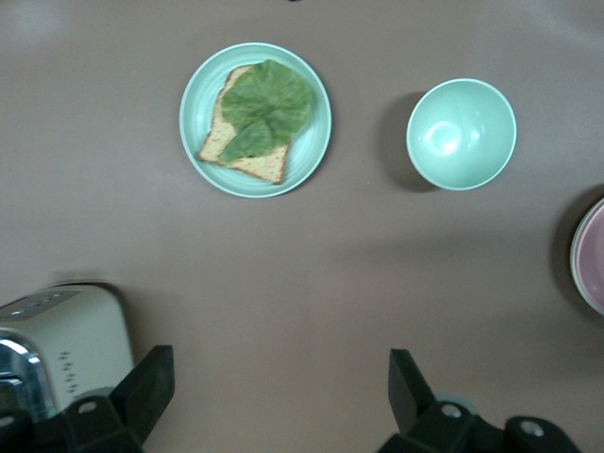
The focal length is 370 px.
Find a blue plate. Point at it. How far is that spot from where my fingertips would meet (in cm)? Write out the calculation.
Where the fingertips would meet: at (282, 368), depth: about 16.4 cm
Blue plate: at (309, 146), depth: about 49.4 cm
Ahead = object depth - fingertip depth = 49.4 - 16.4 = 33.0 cm
Right of the fingertips: about 1.6 cm
Down from the fingertips: about -17.5 cm
Straight-line distance = sqrt(ahead^2 + right^2 + down^2) = sqrt(33.0^2 + 1.6^2 + (-17.5)^2) = 37.4 cm
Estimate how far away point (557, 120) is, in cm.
49.4
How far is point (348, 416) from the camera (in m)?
0.56
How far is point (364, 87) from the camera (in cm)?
49.2
